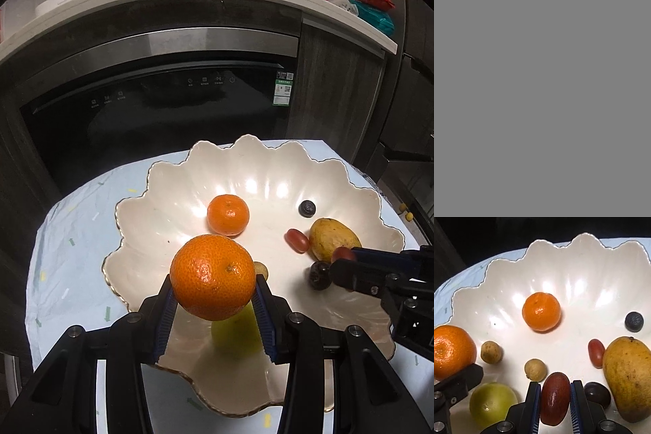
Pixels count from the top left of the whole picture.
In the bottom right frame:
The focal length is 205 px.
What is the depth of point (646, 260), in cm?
18.9
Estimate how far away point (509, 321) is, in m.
0.260
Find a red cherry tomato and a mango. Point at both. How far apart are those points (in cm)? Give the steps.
Red cherry tomato: at (596, 352), depth ≈ 19.4 cm
Mango: at (633, 379), depth ≈ 15.1 cm
Gap across the image ≈ 2.8 cm
Depth gap = 19.4 - 15.1 = 4.3 cm
Total distance = sqrt(gap across the image^2 + depth gap^2) = sqrt(2.8^2 + 4.3^2) = 5.1 cm
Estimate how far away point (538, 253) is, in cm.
24.5
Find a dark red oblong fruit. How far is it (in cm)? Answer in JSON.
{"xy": [555, 399], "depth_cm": 11.1}
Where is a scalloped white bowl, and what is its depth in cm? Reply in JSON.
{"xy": [499, 271], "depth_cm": 24.8}
